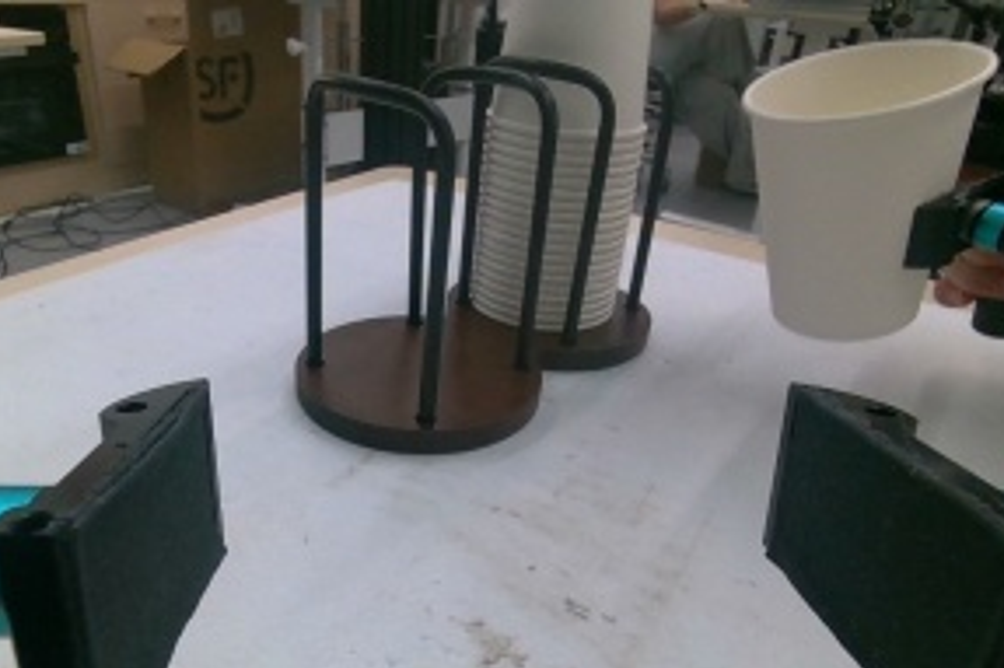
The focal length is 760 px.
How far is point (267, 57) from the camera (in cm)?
233.1
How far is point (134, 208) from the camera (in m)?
2.492
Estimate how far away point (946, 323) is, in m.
0.449
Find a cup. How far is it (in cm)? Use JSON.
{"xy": [897, 141], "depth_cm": 23.9}
